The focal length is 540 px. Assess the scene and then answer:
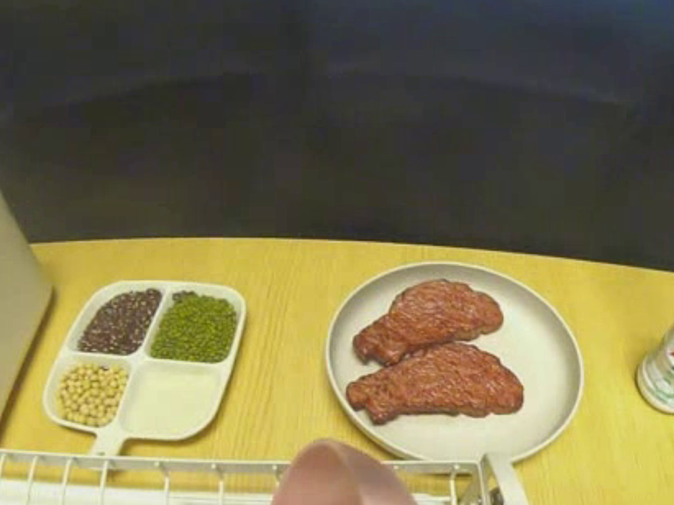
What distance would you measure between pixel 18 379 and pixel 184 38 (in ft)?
1.184

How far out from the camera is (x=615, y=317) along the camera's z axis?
1.539ft

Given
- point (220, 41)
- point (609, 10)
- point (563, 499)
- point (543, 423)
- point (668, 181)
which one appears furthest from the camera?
point (668, 181)

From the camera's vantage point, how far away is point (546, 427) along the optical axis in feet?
1.126

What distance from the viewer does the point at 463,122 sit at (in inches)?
18.81

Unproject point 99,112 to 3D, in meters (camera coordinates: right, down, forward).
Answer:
(-0.243, -0.176, 0.488)

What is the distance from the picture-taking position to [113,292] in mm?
475

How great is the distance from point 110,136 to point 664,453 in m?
0.609

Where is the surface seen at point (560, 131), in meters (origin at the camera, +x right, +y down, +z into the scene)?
(0.196, -0.140, 0.468)

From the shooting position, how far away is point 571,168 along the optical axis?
0.492 meters

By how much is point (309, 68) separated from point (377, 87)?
0.212 feet

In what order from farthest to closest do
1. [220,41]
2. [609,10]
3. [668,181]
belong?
1. [668,181]
2. [220,41]
3. [609,10]

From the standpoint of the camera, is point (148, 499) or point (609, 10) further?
point (609, 10)

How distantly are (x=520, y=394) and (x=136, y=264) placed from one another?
15.57 inches

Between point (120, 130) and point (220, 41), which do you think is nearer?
point (220, 41)

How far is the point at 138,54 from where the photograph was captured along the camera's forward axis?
449 millimetres

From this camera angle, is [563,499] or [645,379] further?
[645,379]

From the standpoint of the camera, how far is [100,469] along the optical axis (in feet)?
1.081

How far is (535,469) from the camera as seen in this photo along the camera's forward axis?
332 mm

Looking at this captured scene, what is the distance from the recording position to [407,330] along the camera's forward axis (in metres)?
0.419

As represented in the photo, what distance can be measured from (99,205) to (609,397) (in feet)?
1.838

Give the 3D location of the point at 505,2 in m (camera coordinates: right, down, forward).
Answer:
(0.117, -0.253, 0.396)
